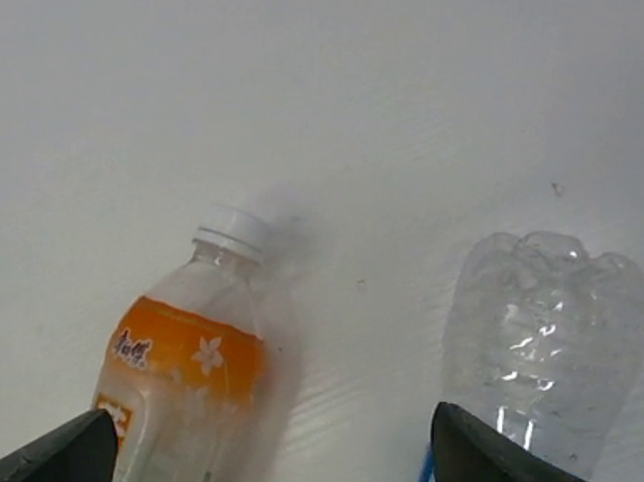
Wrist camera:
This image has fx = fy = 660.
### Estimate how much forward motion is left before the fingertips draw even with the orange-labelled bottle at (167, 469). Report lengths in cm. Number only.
4.2

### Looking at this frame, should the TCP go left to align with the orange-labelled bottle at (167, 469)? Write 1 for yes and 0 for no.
1

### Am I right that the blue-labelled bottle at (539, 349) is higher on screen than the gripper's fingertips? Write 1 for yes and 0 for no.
1

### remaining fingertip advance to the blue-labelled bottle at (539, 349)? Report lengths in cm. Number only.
8.9

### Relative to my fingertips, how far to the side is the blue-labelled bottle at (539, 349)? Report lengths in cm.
10.6 to the right

